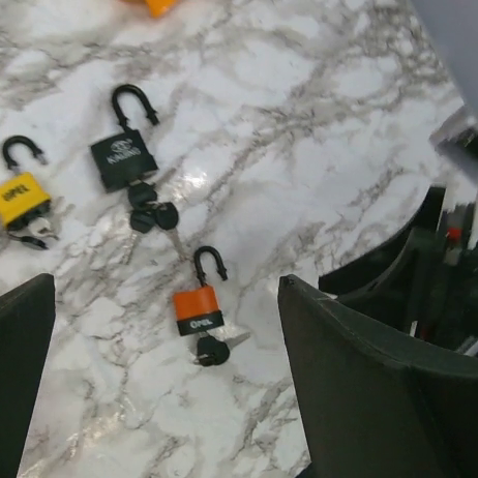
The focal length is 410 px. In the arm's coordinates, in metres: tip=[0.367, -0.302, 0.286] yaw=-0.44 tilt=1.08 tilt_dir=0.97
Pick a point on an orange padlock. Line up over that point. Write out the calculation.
Orange padlock: pixel (199, 315)
Spot straight below the gripper: (104, 300)
Error right in the image ≈ 0.089 m
Error up in the image ≈ -0.015 m
Image right, in the arm's axes = (cos(yaw), sin(yaw)) = (cos(-0.44), sin(-0.44)) = (0.905, -0.426)
Image up, in the arm's axes = (-sin(yaw), cos(yaw)) = (0.426, 0.905)
Move = error right × image right + error up × image up = 0.089 × (0.905, -0.426) + (-0.015) × (0.426, 0.905) = (0.074, -0.051) m
Goal = tip + move = (0.367, -0.302) + (0.074, -0.051) = (0.441, -0.353) m
Distance to move = √(0.074² + (-0.051)²) = 0.090 m
Lined up already (within 0.02 m)? 0.090 ≥ 0.02, so no
